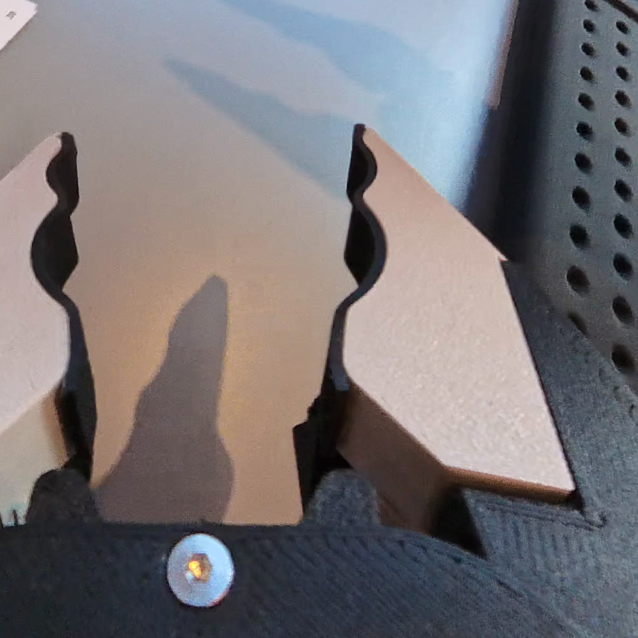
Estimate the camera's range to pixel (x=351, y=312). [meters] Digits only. 0.086
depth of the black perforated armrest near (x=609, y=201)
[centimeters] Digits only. 27.9
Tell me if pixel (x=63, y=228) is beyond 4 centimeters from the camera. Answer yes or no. Yes.
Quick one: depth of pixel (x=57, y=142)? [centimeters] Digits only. 10.7
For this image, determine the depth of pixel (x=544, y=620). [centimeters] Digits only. 5.9
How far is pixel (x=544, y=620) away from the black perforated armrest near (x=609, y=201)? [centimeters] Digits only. 26.0
